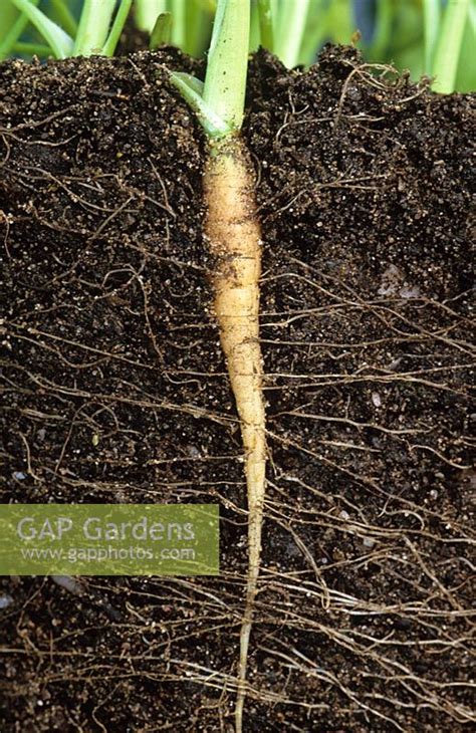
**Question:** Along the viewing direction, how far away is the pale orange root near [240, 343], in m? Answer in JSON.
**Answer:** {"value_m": 0.232}

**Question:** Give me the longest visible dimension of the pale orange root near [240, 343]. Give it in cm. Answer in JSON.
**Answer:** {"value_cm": 12.0}

